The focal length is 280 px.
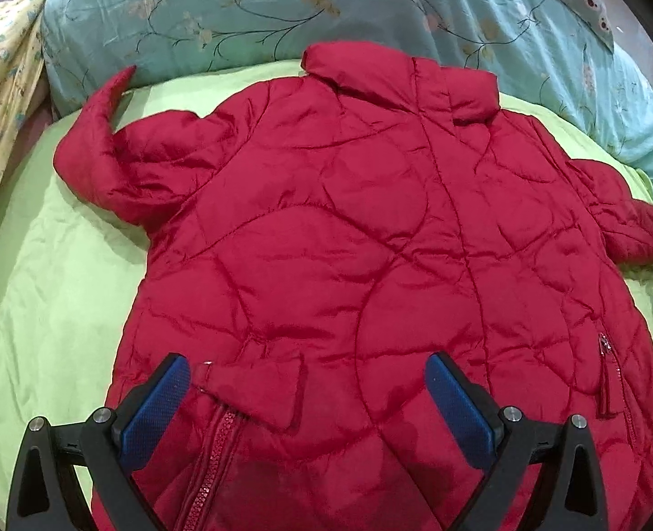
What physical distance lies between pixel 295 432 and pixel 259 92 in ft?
0.99

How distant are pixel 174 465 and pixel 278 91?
0.33 metres

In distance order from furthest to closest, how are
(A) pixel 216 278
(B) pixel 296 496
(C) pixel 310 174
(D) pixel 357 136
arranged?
(D) pixel 357 136
(C) pixel 310 174
(A) pixel 216 278
(B) pixel 296 496

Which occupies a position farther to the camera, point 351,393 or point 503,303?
point 503,303

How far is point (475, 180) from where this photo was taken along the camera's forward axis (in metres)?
0.23

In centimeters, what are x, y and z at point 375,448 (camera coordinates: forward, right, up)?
(11.6, 2.6, -9.1)

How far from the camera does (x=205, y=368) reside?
13.1cm

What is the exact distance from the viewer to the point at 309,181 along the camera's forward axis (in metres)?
0.20

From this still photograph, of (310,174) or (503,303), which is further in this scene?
(310,174)

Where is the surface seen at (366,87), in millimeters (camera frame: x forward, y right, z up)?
(258, 47, 194)

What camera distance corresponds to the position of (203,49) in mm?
298

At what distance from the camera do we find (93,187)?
16.3cm

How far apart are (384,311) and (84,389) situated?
0.23 m

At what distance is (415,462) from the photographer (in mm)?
111

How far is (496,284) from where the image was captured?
17.2 centimetres

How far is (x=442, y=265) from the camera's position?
0.577 ft

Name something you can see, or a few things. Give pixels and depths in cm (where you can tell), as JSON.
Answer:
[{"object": "jacket", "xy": [366, 248], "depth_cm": 17.6}, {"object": "bed sheet", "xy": [49, 294]}, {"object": "pillow", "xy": [275, 18]}]

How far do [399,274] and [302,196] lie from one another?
8.6cm
